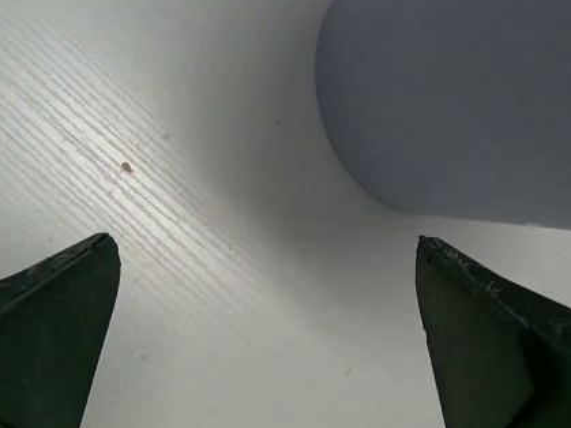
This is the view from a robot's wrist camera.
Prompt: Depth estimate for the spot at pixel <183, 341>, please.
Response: Looks like 30.7 cm.

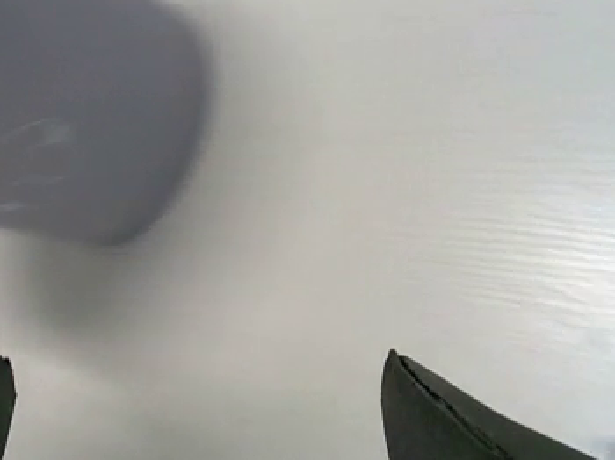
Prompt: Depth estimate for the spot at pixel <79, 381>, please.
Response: Looks like 48.7 cm.

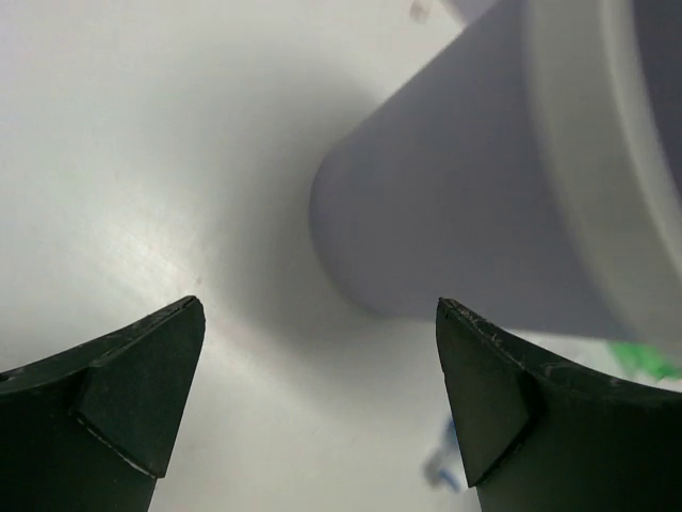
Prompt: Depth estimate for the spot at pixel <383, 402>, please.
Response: Looks like 39.8 cm.

